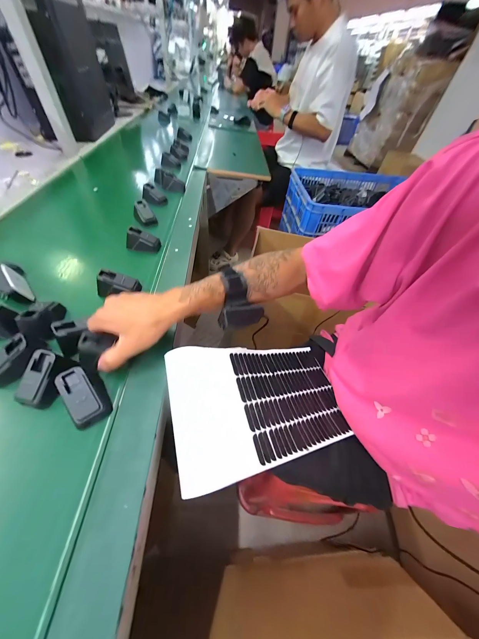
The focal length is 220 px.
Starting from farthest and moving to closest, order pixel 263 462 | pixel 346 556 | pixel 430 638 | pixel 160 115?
pixel 160 115 → pixel 346 556 → pixel 430 638 → pixel 263 462

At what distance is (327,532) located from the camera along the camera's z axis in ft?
2.534

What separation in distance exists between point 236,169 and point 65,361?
3.617 feet

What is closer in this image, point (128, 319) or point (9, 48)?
point (128, 319)

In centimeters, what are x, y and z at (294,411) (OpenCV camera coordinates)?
(8.6, 14.3, 34.6)

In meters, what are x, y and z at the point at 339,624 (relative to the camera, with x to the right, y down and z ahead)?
(0.173, 0.529, 0.384)

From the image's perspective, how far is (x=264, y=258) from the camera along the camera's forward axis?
13.79 inches

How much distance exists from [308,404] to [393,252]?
252 millimetres

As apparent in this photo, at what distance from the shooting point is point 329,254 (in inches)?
11.73

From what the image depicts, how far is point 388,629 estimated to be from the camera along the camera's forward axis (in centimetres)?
37.6

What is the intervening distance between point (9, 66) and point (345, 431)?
4.665ft

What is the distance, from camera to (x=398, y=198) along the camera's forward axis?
0.759 ft

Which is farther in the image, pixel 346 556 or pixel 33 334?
pixel 346 556

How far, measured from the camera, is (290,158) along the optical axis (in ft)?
4.222

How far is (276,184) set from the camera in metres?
1.430

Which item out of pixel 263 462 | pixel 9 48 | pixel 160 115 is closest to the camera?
pixel 263 462

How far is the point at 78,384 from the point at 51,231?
3.324ft

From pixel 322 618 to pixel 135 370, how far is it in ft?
1.811

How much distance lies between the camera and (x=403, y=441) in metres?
0.285

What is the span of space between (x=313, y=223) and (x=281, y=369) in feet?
2.216

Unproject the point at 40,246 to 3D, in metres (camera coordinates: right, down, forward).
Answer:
(-0.854, -0.312, 0.951)

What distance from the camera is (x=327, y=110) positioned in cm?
103.9

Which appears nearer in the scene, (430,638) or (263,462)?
(263,462)
